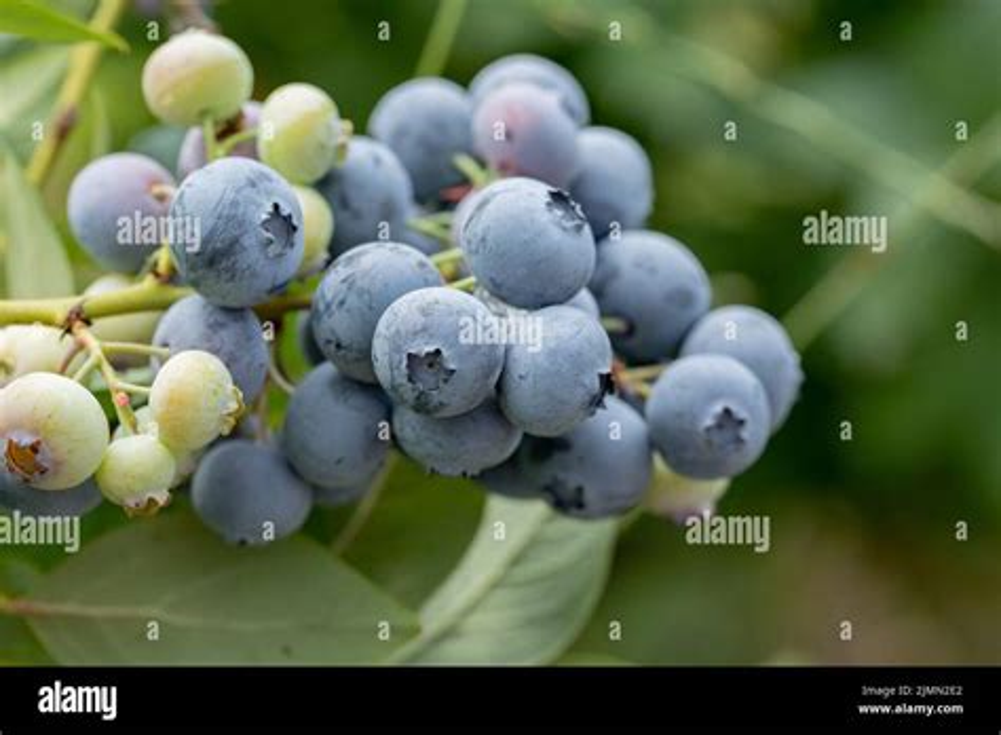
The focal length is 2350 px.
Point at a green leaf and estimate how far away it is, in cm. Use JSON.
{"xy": [212, 602], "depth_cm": 28.9}
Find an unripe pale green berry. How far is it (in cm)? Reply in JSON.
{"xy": [197, 79], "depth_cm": 27.3}
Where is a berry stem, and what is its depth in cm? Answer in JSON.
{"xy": [108, 377], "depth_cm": 24.4}
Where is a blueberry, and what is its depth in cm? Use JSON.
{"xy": [583, 465], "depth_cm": 27.4}
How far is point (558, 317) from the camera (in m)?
0.253
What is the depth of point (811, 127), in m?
0.399
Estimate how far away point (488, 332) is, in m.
0.250
